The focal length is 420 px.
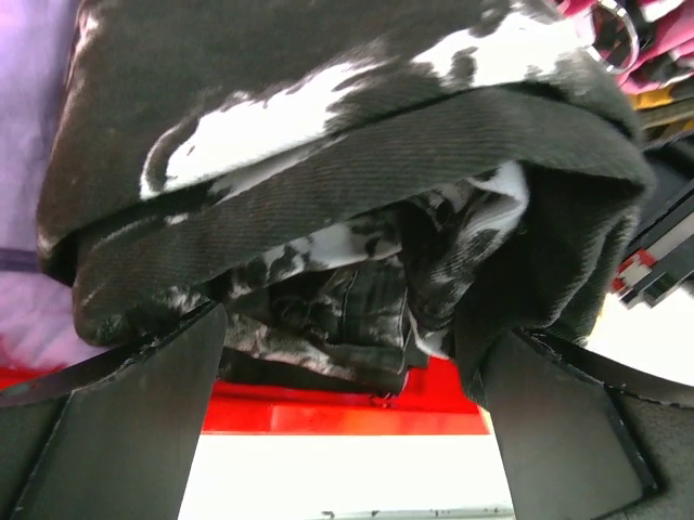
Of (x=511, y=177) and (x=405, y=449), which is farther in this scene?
(x=405, y=449)

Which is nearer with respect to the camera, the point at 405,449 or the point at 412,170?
the point at 412,170

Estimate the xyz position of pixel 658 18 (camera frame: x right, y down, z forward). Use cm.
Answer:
(24.8, -19.0, 34.7)

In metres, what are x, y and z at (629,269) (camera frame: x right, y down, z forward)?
(0.117, 0.007, 0.179)

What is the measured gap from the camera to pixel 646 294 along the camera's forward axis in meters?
0.174

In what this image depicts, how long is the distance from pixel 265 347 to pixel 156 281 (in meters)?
0.144

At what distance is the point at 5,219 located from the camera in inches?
6.04

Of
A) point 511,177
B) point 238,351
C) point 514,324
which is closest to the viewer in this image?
point 511,177

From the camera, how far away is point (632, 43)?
361 millimetres

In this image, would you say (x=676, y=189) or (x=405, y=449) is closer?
(x=676, y=189)

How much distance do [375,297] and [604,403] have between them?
0.182 m

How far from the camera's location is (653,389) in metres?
0.074

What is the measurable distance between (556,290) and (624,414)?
0.133 feet

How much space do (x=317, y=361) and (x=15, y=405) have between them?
0.182m

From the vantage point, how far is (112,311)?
0.092 metres

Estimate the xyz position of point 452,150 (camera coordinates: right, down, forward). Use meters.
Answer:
(0.018, -0.018, 0.075)

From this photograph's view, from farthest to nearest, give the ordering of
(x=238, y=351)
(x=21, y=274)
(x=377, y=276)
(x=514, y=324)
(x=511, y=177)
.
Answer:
(x=377, y=276) → (x=238, y=351) → (x=21, y=274) → (x=514, y=324) → (x=511, y=177)

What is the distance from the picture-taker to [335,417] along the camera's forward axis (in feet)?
0.668

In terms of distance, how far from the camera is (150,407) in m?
0.097

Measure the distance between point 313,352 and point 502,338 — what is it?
0.137m

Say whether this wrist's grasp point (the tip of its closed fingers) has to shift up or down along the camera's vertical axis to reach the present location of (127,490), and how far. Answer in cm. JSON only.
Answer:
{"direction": "down", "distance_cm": 3.2}

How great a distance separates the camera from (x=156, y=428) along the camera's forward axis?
100 millimetres

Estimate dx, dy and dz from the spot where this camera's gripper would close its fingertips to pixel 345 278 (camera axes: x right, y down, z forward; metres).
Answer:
(-0.003, -0.003, 0.095)

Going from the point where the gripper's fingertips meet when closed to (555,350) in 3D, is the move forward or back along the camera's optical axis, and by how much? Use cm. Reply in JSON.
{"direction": "back", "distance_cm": 5.0}

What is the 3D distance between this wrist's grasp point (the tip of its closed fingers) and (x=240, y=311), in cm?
8.6

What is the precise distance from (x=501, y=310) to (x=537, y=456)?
3.8cm

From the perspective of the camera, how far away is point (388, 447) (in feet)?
1.079
